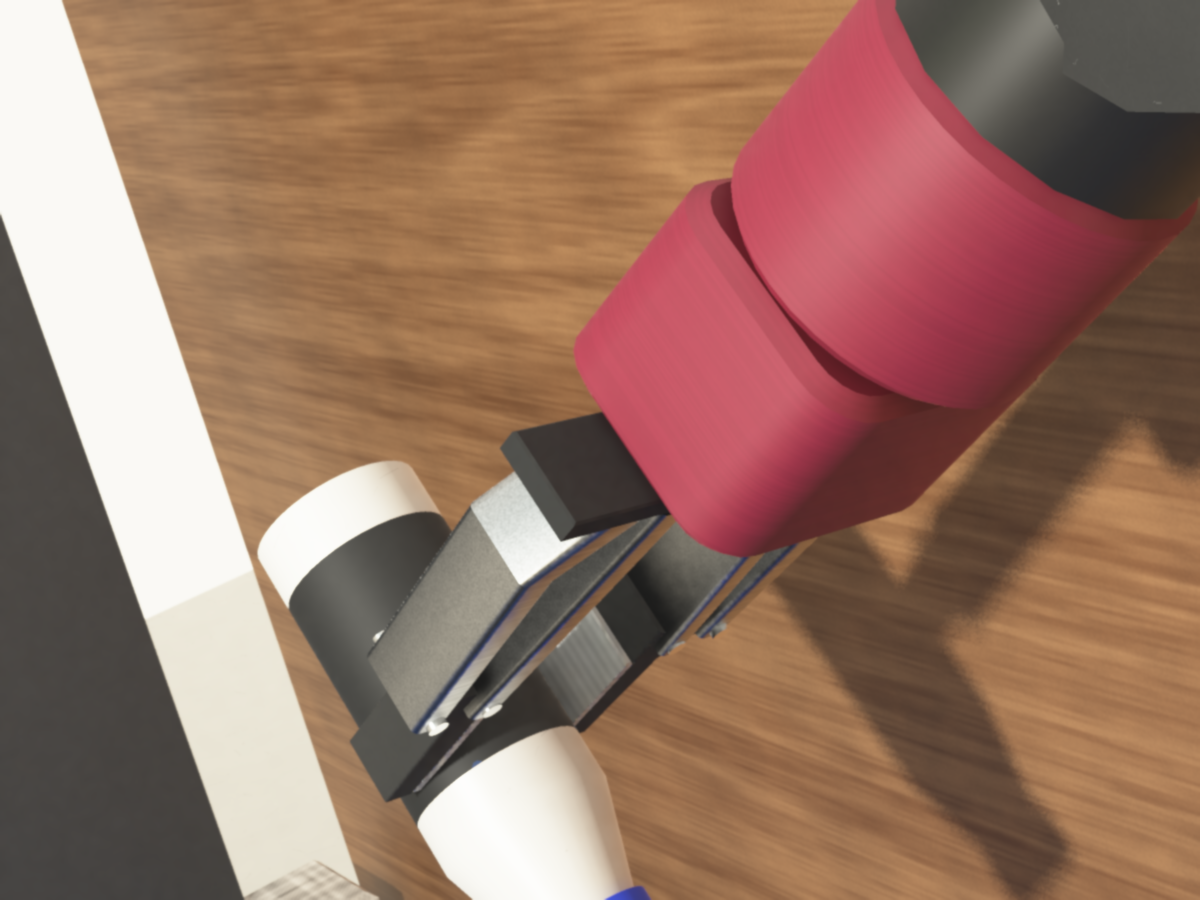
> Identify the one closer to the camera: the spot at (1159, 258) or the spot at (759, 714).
The spot at (1159, 258).
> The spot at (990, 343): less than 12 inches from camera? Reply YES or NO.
NO.
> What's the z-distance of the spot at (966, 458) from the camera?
24.5 inches.
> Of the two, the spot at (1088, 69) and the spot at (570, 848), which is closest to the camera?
The spot at (1088, 69).
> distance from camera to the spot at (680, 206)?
16.6 inches.
